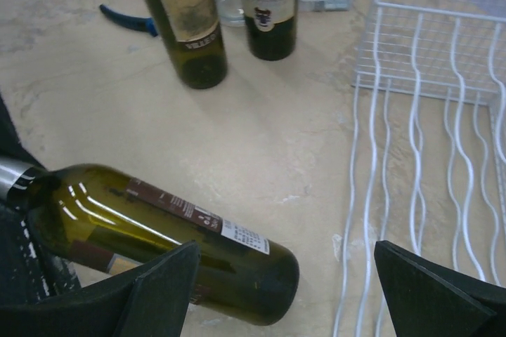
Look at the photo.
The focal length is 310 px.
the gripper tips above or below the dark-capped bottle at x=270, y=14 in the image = below
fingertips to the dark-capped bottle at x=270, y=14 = 33.0 centimetres
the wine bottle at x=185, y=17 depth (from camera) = 32.1 centimetres
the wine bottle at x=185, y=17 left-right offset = left: 10.6 centimetres
